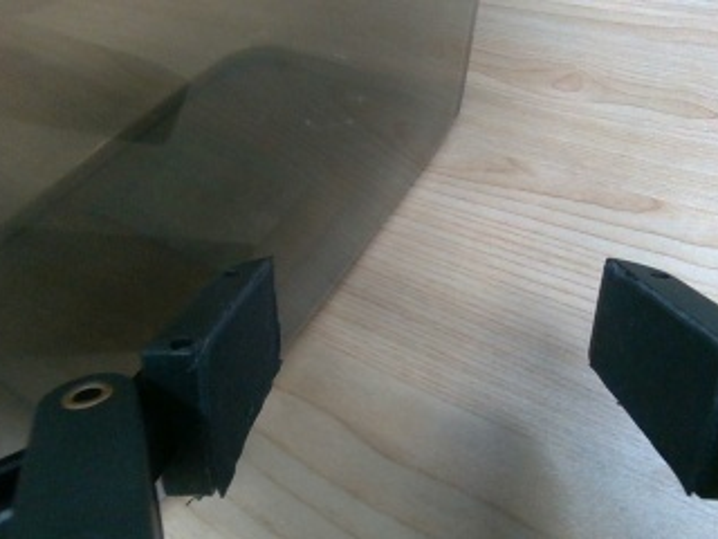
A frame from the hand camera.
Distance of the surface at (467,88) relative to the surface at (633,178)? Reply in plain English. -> That's roughly 79 millimeters.
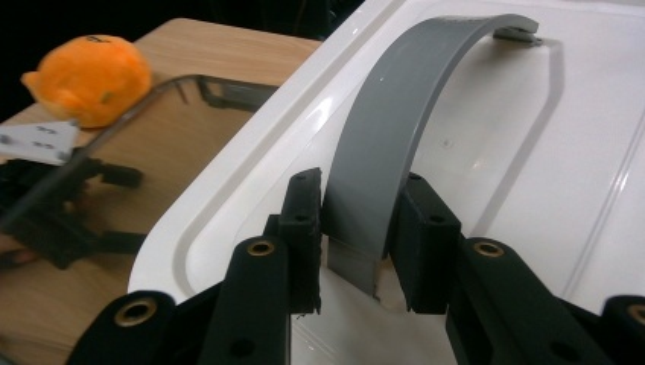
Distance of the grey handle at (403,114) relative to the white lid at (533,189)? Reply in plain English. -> That's roughly 84 millimeters.
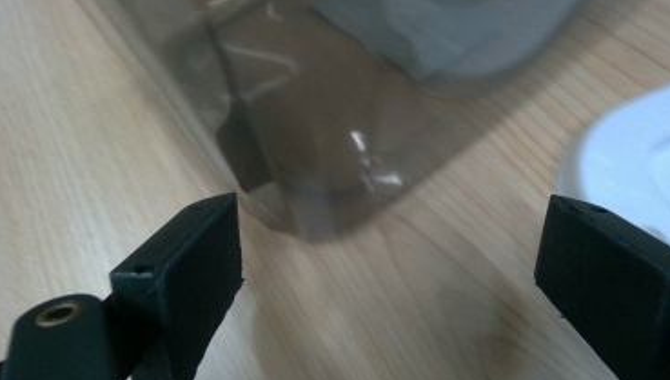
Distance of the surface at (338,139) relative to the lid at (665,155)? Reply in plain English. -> That's roughly 105 millimeters.
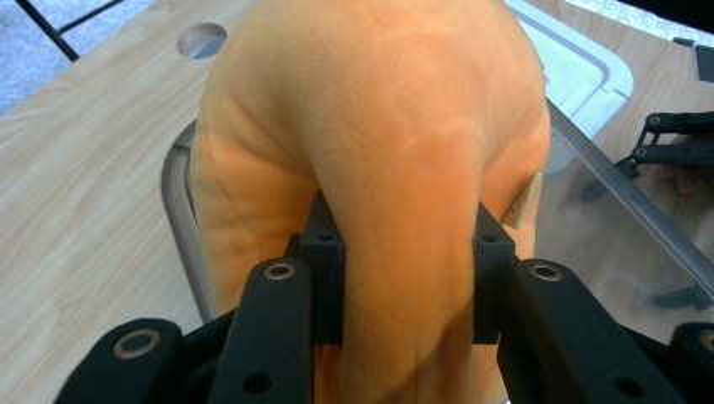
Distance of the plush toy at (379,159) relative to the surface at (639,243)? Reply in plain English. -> That's roughly 280 millimeters.
